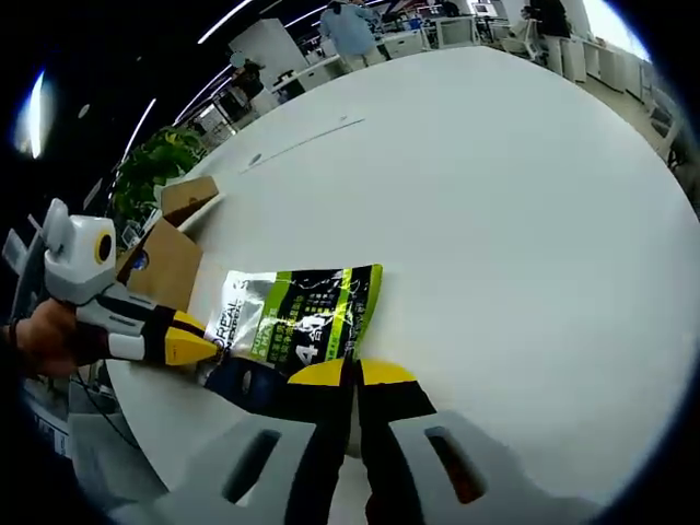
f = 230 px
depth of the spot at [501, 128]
approximately 18.0 cm
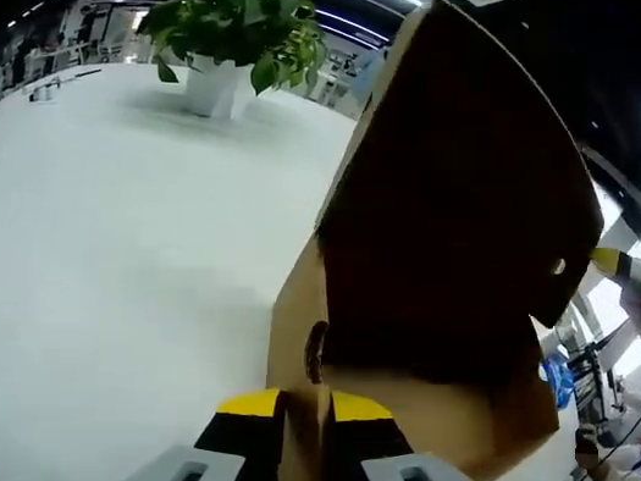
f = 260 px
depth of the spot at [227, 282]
approximately 20.5 cm
